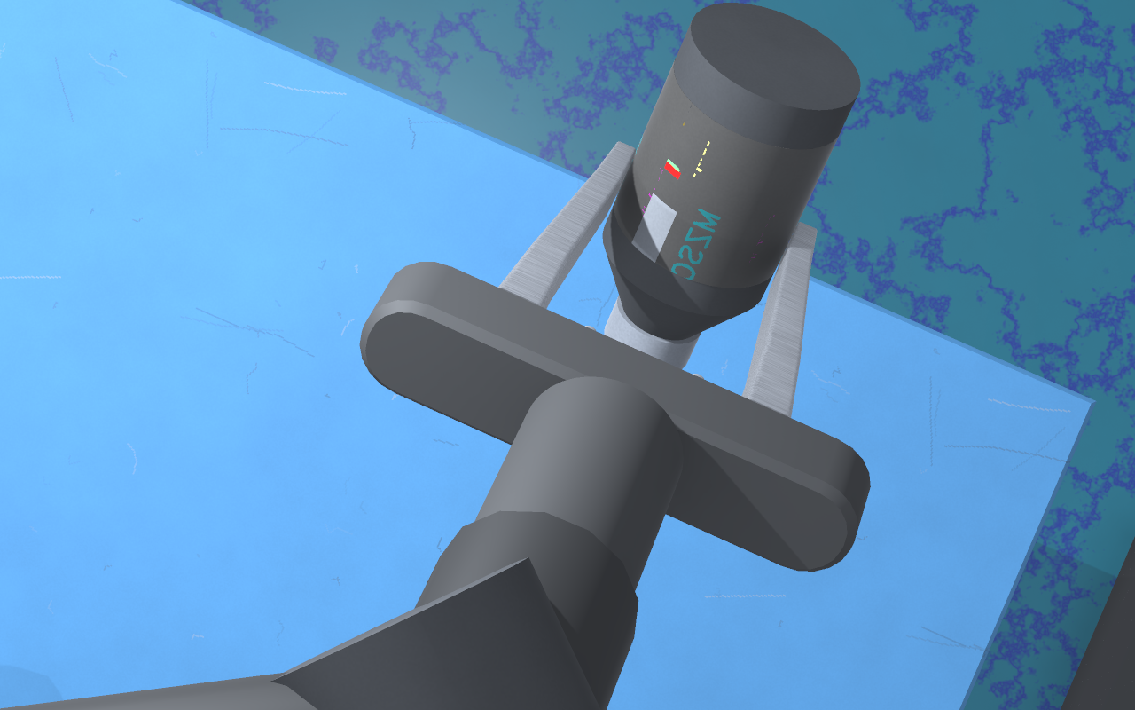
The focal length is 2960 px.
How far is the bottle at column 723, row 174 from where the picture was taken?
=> About 914 millimeters.
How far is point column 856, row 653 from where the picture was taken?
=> About 1225 millimeters.
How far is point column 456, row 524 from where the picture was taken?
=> About 1227 millimeters.
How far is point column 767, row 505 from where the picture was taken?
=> About 834 millimeters.
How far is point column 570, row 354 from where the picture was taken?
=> About 835 millimeters.
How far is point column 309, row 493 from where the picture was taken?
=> About 1228 millimeters.
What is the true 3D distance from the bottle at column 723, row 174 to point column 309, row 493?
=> The distance is about 368 millimeters.
